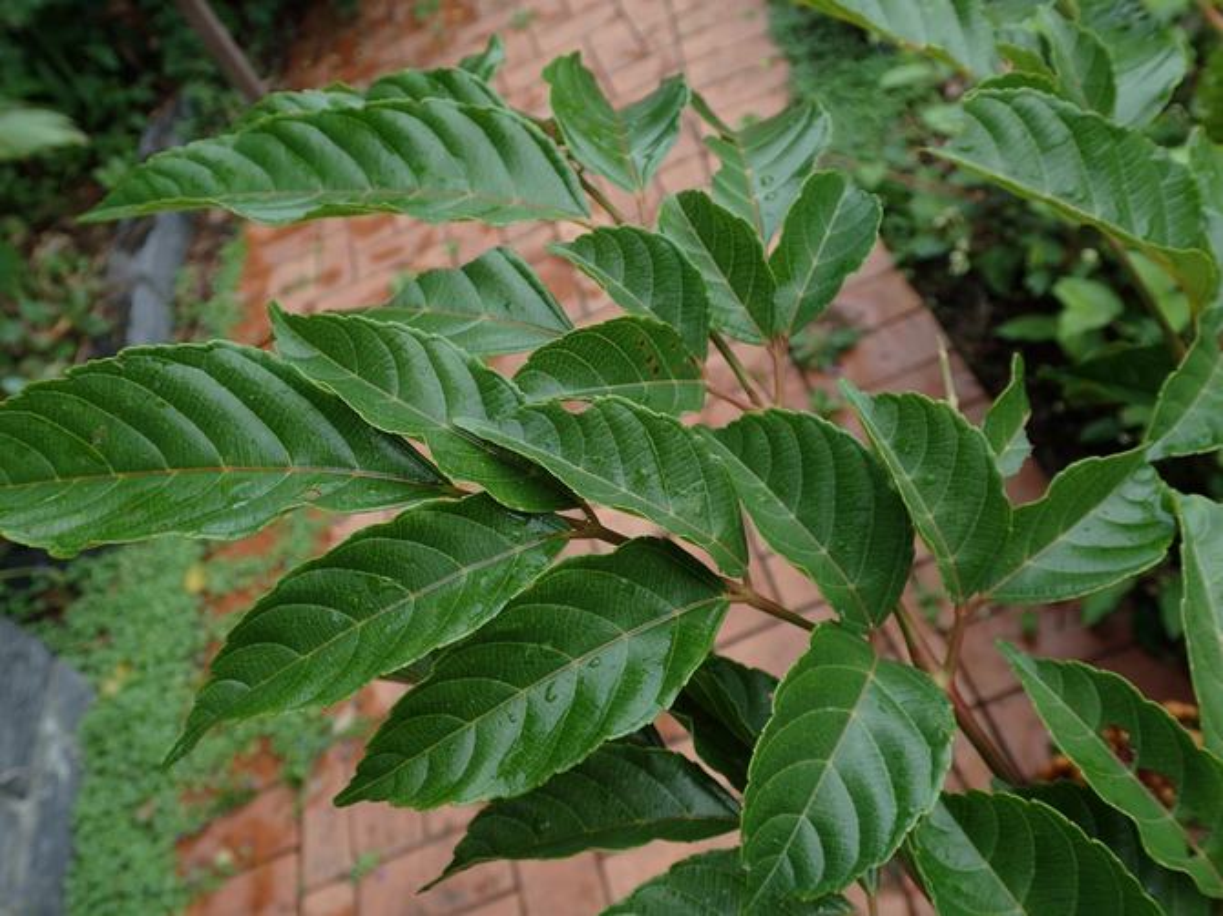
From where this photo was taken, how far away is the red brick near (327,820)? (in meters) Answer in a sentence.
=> I'd say 1.88 m.
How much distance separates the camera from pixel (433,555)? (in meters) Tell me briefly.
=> Approximately 0.71 m.
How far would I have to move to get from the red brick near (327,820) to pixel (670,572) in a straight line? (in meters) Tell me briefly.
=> Just about 1.27 m.
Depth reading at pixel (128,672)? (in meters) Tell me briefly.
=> 2.15 m.
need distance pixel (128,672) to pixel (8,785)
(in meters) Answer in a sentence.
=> It comes to 0.26 m.
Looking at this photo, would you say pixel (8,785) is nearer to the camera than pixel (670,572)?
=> No
